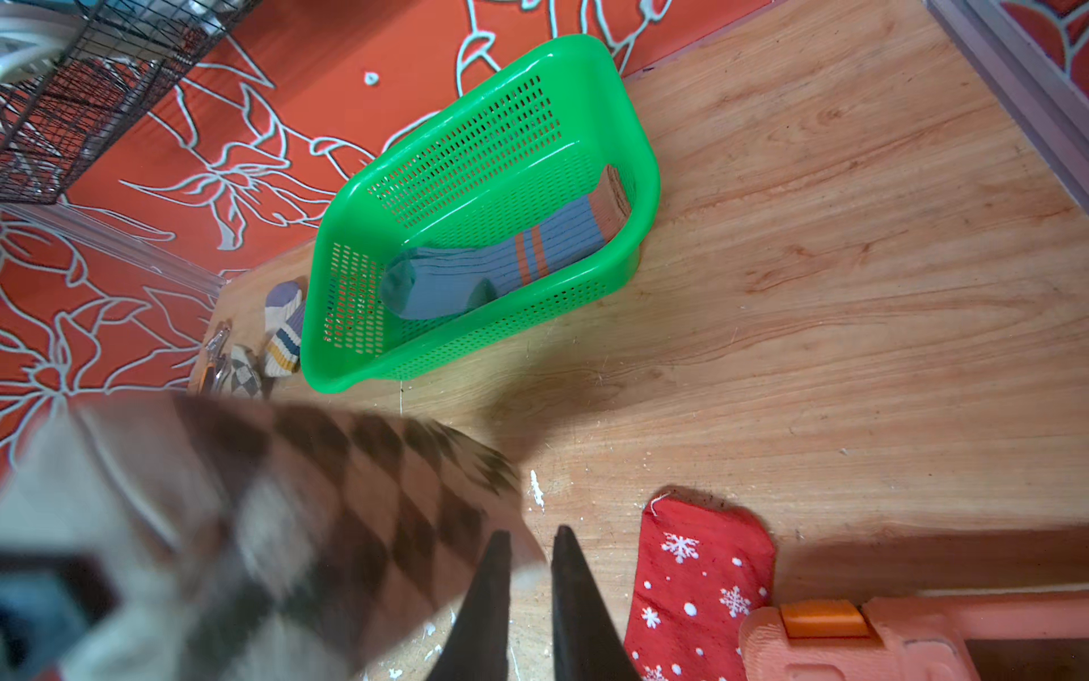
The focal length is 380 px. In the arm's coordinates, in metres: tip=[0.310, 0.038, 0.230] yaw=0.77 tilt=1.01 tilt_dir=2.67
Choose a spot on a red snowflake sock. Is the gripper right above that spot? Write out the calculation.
Red snowflake sock: pixel (705, 568)
Spot straight below the gripper: (675, 545)
Gap right in the picture ~ 0.017 m
Gap up in the picture ~ -0.012 m
Picture right, in the arm's axes = (cos(yaw), sin(yaw)) = (cos(0.77), sin(0.77)) = (0.718, 0.696)
Picture up, in the arm's axes = (-sin(yaw), cos(yaw)) = (-0.696, 0.718)
Move = gap right * picture right + gap up * picture up = 0.017 * (0.718, 0.696) + (-0.012) * (-0.696, 0.718) = (0.021, 0.003) m
Target = tip + move = (0.310, 0.038) + (0.021, 0.003) = (0.331, 0.041) m
Length of the move = sqrt(0.021**2 + 0.003**2) = 0.021 m
Lined up (within 0.02 m)? 0.021 >= 0.02, so no
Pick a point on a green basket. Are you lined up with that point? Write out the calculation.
Green basket: pixel (519, 147)
Spot straight below the gripper: (675, 545)
Gap right in the picture ~ -0.111 m
Gap up in the picture ~ 0.391 m
Picture right, in the arm's axes = (cos(yaw), sin(yaw)) = (cos(0.77), sin(0.77)) = (0.718, 0.696)
Picture up, in the arm's axes = (-sin(yaw), cos(yaw)) = (-0.696, 0.718)
Move = gap right * picture right + gap up * picture up = -0.111 * (0.718, 0.696) + 0.391 * (-0.696, 0.718) = (-0.352, 0.203) m
Target = tip + move = (0.310, 0.038) + (-0.352, 0.203) = (-0.042, 0.241) m
Length of the move = sqrt((-0.352)**2 + 0.203**2) = 0.406 m
Lined up (within 0.02 m)? 0.406 >= 0.02, so no
